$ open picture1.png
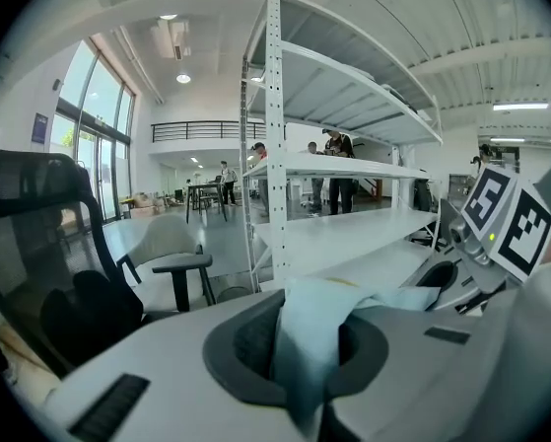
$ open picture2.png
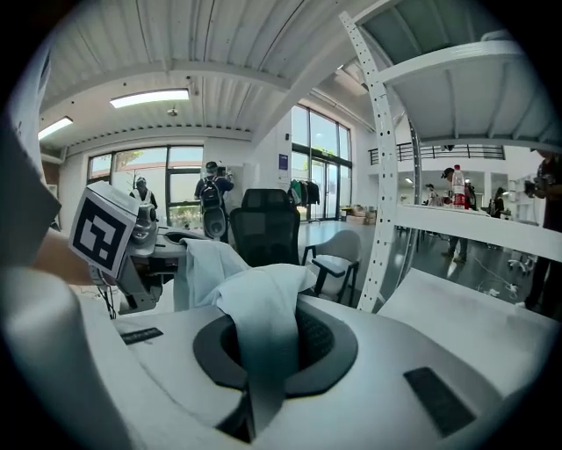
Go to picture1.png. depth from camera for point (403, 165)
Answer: About 144.3 cm
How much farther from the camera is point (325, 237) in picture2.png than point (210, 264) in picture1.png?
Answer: 257.9 cm
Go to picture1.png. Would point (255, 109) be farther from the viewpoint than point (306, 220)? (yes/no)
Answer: No
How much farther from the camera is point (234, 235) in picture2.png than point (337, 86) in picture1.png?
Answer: 36.4 cm
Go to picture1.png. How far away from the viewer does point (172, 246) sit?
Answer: About 86.3 cm
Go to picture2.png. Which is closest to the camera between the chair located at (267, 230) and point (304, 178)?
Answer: The chair located at (267, 230)
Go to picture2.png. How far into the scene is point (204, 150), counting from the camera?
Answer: About 259.1 cm
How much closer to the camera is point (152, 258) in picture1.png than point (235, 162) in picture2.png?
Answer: 220.6 cm
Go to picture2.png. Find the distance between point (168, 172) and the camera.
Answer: About 242.3 cm
